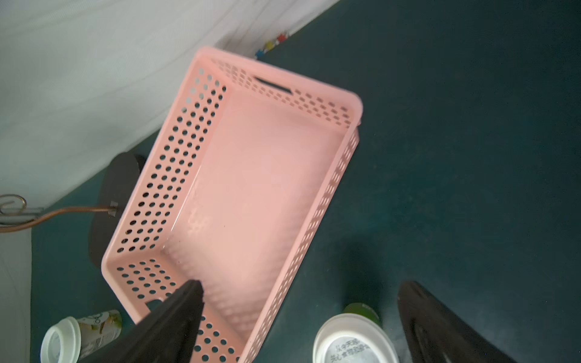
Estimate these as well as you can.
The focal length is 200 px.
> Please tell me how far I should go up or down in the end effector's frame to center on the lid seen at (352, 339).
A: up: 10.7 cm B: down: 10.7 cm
B
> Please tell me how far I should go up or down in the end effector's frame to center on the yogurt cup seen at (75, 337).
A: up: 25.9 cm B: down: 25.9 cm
B
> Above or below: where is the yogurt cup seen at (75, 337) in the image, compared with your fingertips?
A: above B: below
B
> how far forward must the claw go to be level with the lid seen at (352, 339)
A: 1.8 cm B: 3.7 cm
B
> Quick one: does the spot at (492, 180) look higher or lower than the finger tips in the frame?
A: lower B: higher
B
